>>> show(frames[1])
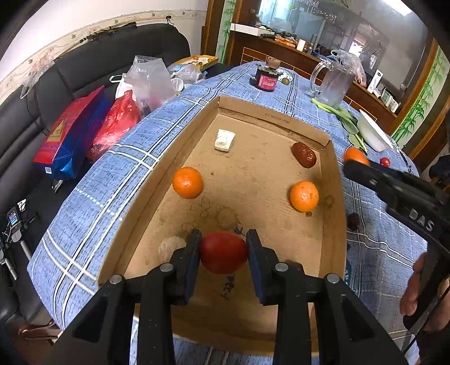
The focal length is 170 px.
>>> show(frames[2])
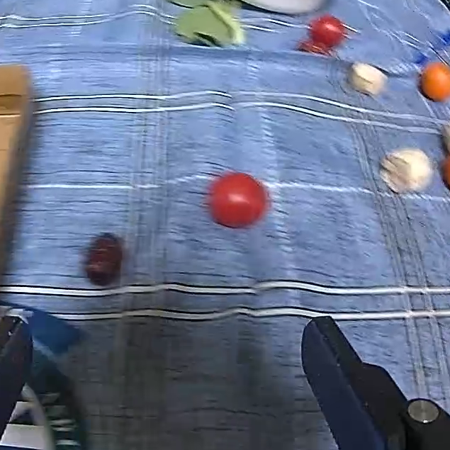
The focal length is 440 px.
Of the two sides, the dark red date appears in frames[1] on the right.
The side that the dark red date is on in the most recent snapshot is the left.
